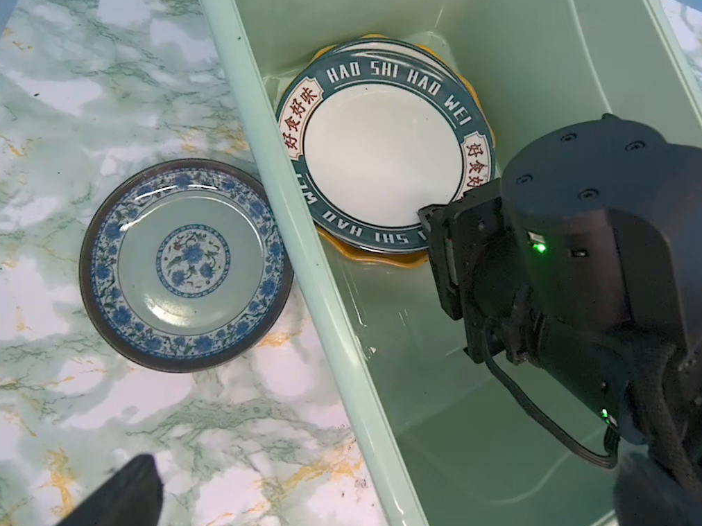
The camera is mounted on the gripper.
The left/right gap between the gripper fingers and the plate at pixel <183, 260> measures 15.4 centimeters to the left.
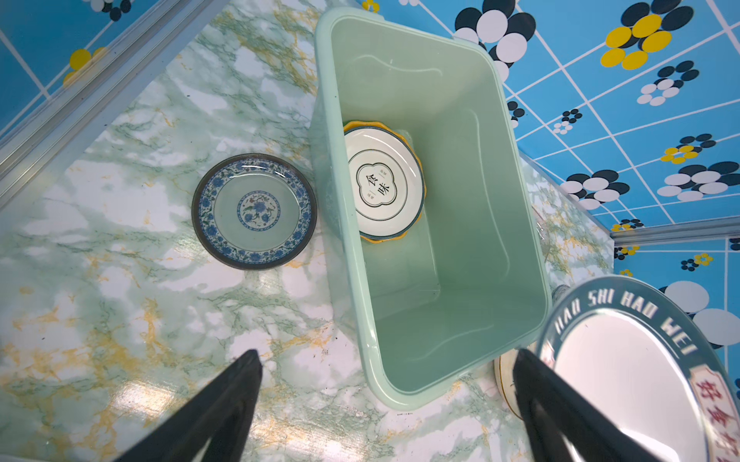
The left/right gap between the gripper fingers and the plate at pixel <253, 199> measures 18.3 centimeters to the left.
